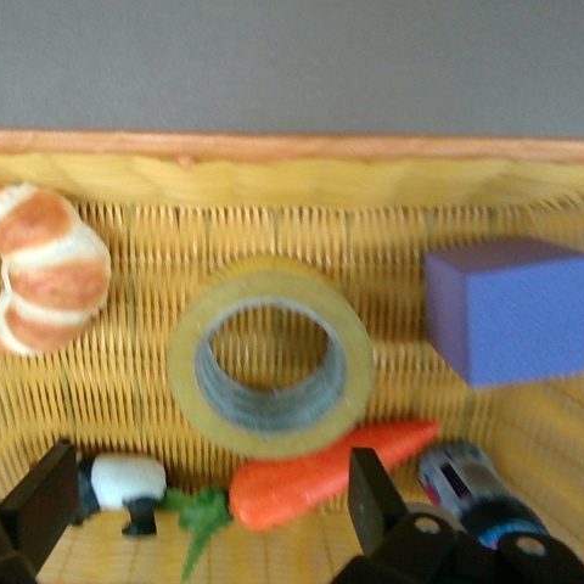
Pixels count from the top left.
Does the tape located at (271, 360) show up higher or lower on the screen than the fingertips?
higher
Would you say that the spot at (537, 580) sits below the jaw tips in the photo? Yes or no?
yes
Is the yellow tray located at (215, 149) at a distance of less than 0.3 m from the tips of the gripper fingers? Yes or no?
yes
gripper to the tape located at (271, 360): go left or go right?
right
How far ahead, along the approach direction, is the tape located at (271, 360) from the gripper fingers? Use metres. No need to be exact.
0.15 m
